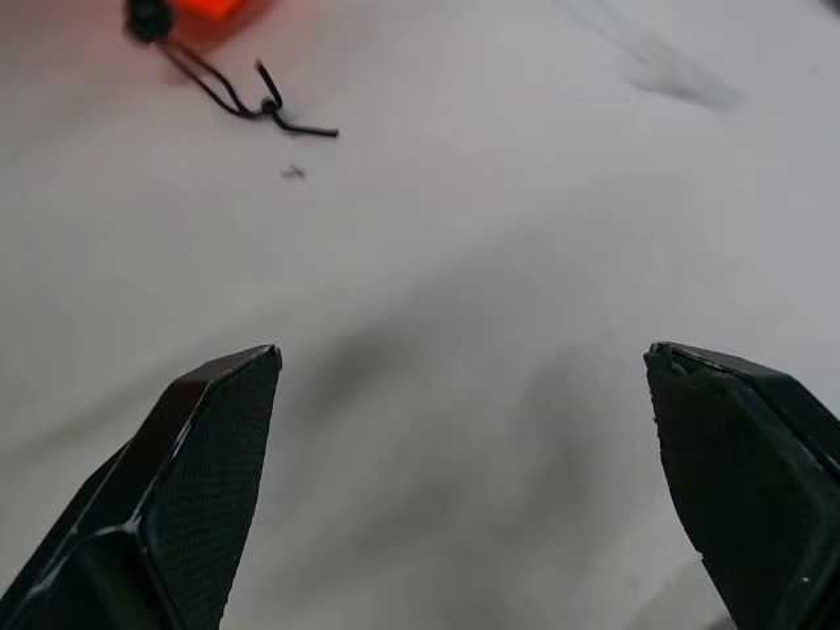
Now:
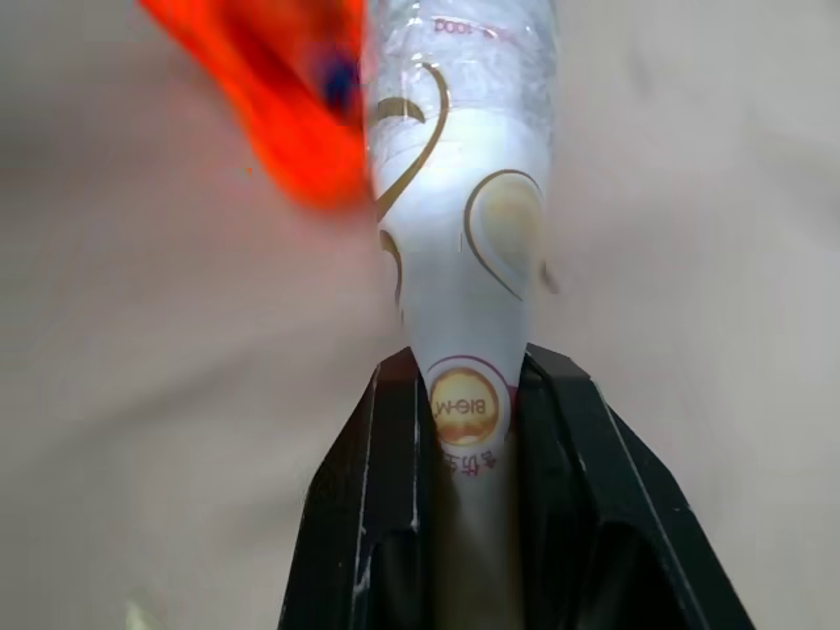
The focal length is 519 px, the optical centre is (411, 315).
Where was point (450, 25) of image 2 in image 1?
out of view
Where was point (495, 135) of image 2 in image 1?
out of view
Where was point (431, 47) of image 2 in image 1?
out of view
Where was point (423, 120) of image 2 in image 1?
out of view
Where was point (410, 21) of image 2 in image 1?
out of view
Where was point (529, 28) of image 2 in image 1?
out of view
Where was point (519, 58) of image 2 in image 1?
out of view
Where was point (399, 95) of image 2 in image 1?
out of view
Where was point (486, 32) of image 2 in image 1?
out of view
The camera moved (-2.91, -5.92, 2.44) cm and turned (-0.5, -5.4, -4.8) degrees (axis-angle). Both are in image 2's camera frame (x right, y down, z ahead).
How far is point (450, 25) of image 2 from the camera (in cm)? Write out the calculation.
Same point in image 1: out of view, so can't triangulate
Estimated depth ≈ 8.2 cm
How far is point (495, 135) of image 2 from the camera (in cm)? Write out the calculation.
Same point in image 1: out of view, so can't triangulate
Estimated depth ≈ 7.8 cm
